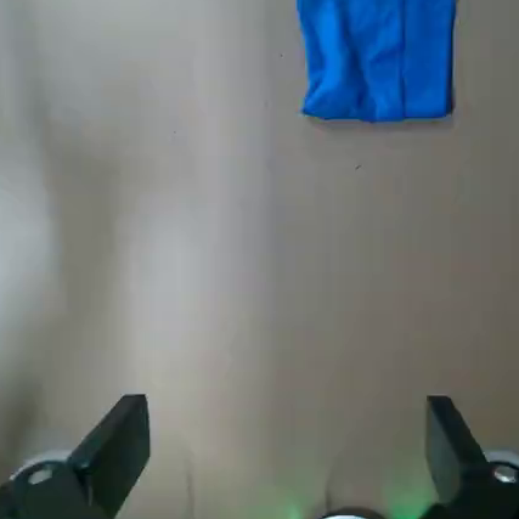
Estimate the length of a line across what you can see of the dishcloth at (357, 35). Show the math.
Actual size: about 17.0 cm
Edge pixels: (302, 38), (453, 30)
Size in pixels = sqrt((453 - 302)^2 + (38 - 30)^2) = 151 px
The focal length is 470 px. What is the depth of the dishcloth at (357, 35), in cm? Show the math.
Depth = focal length * actual size / size in pixels = 470 * 17.0 / 151 = 52.9 cm
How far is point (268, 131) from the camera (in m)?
0.564
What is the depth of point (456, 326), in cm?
61.8
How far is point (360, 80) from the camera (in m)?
0.537
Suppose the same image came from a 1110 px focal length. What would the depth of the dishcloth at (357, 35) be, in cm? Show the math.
Depth = focal length * actual size / size in pixels = 1110 * 17.0 / 151 = 125.0 cm
